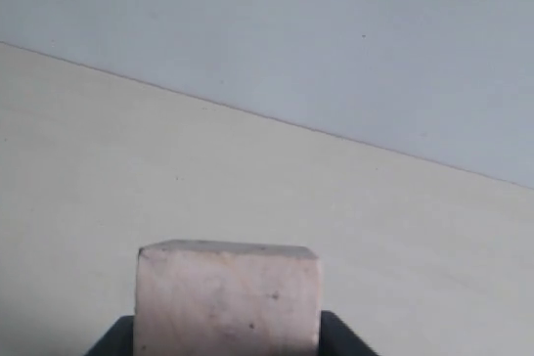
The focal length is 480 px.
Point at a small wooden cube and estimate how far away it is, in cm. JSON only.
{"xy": [226, 318], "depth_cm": 9.9}
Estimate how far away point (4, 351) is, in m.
0.532
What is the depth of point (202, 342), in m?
0.100
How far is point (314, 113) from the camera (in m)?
0.604
